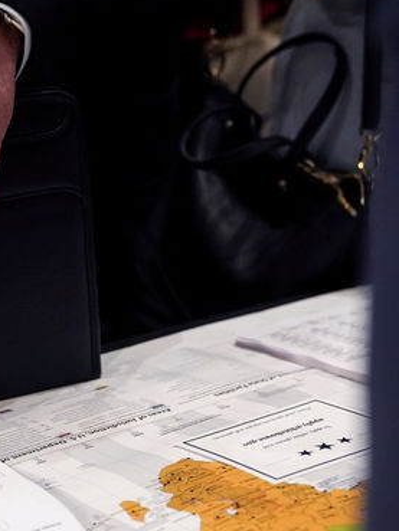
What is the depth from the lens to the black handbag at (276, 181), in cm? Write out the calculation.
Edge pixels: (279, 42), (278, 300)
True size across the line of sight: about 34.6 cm
Apparent size = sqrt((279 - 278)^2 + (300 - 42)^2) = 258 px
Focal length: about 1060 px
Distance from the camera = focal length * true size / apparent size = 1060 * 34.6 / 258 = 142.2 cm
